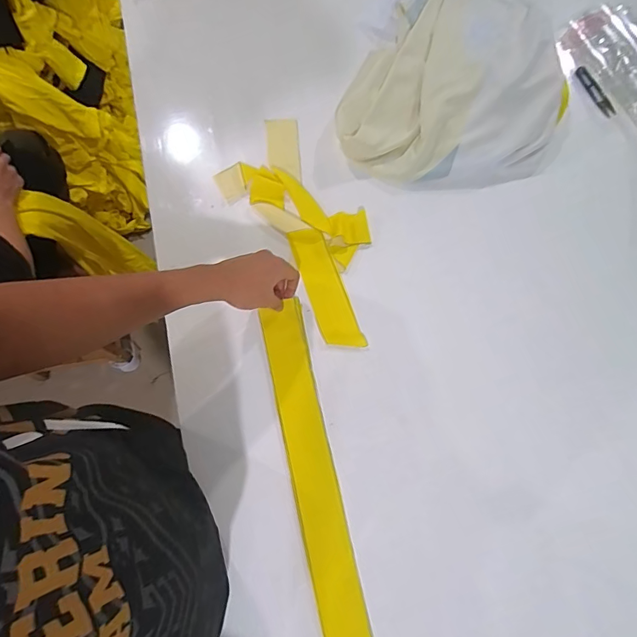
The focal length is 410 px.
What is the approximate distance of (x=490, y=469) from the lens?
23.66 inches

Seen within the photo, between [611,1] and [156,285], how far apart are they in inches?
41.92

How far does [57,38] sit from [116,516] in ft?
5.63

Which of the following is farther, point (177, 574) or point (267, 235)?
point (267, 235)

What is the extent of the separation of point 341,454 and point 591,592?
1.185ft

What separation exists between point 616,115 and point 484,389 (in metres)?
0.59

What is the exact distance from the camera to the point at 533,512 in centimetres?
57.8

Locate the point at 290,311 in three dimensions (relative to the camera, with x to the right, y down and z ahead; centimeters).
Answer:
(-4.4, -1.1, 65.1)

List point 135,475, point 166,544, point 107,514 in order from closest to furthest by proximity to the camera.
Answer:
1. point 107,514
2. point 166,544
3. point 135,475

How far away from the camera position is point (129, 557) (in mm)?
298

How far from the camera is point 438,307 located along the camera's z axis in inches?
26.31

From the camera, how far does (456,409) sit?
0.63m

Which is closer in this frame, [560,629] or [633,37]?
[560,629]

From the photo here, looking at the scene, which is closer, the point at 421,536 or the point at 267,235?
the point at 421,536

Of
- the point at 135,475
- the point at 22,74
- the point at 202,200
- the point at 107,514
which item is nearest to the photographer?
the point at 107,514

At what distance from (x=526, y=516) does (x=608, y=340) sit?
0.28m

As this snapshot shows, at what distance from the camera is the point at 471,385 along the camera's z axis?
25.00 inches

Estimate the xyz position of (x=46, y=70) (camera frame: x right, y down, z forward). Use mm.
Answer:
(-900, -820, 1368)

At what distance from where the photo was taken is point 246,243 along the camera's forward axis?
2.297ft

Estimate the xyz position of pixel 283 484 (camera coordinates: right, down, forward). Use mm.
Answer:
(-52, 247, 612)

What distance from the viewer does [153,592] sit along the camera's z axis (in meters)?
0.30

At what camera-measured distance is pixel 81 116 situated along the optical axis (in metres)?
1.33

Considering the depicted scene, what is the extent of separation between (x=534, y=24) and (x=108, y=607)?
101.7cm
